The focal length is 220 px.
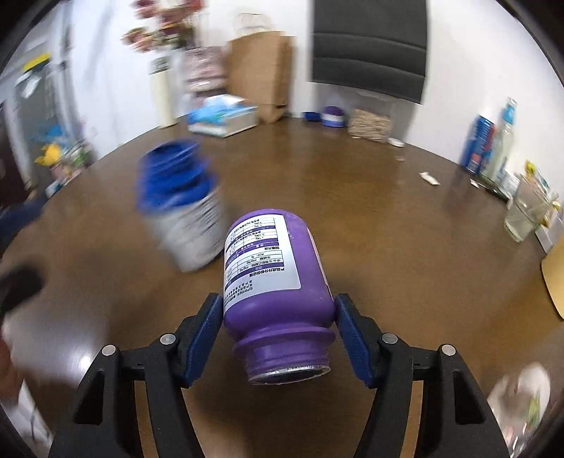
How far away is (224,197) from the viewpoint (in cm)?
25.8

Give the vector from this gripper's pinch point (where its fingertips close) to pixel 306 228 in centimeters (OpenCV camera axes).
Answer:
(1.7, -4.3, 1.0)

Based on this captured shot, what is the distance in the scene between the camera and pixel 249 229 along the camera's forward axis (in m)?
0.124

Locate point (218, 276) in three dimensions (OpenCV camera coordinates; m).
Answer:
(-0.051, 0.032, 0.178)

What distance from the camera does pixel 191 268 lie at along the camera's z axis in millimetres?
177

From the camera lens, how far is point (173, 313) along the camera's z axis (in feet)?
0.493

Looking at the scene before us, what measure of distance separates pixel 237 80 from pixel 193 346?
641mm

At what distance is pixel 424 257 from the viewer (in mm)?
192

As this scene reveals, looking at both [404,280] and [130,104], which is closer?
[404,280]

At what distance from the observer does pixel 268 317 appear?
3.58 inches

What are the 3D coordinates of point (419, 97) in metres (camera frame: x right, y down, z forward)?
(0.271, -0.271, 0.286)

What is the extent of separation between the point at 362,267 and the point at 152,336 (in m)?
0.187

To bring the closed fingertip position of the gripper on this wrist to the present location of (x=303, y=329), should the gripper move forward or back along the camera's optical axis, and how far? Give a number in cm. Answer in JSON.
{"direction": "back", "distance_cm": 4.2}

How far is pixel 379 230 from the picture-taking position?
8.68 inches

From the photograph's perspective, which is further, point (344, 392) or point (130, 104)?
point (130, 104)

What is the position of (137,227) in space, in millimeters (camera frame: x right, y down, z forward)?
(-170, -12, 220)

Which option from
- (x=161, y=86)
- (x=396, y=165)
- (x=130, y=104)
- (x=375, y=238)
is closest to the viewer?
(x=375, y=238)

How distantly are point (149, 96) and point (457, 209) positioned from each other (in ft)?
3.721

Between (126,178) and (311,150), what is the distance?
0.346 meters

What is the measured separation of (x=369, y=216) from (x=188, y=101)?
78.6cm

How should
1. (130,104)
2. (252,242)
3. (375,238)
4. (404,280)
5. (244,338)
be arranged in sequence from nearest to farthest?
(244,338) < (252,242) < (404,280) < (375,238) < (130,104)

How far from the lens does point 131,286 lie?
0.165 meters

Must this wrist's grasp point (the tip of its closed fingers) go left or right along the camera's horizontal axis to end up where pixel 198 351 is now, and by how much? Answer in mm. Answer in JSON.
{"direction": "left", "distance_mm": 33}

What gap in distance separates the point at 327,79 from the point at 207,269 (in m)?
0.439

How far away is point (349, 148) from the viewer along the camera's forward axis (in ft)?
1.267

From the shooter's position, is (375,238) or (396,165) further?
(396,165)

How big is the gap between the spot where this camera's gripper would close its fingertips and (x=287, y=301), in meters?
0.037
